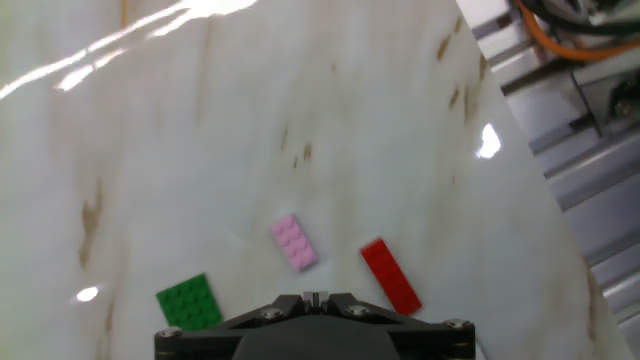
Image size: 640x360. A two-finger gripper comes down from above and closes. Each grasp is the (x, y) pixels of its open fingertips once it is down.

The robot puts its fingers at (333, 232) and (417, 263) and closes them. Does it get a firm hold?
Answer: No

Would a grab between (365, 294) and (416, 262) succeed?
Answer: Yes

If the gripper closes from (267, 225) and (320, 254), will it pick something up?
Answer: No

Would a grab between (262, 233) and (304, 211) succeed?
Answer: Yes

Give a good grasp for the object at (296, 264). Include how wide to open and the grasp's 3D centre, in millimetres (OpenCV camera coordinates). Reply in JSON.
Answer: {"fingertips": [[267, 254], [320, 225]], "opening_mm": 38, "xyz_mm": [-19, 41, 287]}

